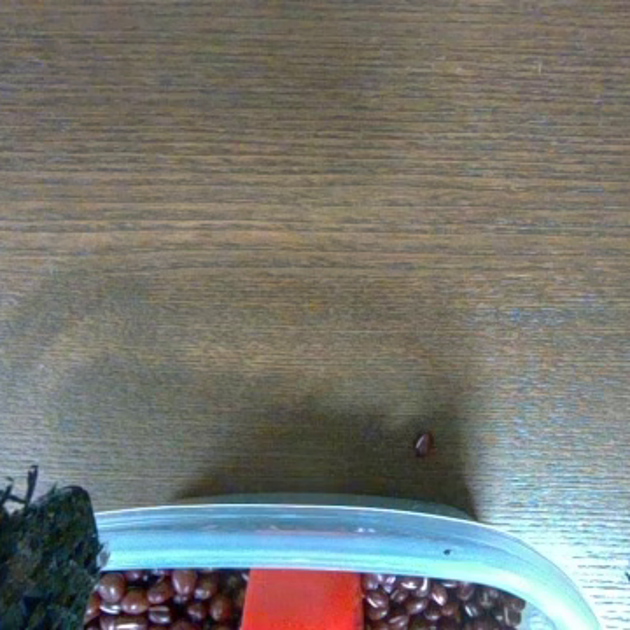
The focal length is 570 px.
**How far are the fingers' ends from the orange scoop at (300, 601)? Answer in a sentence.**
It measures 7.0 cm.

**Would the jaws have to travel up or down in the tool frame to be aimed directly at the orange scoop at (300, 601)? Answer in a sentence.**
Move down.

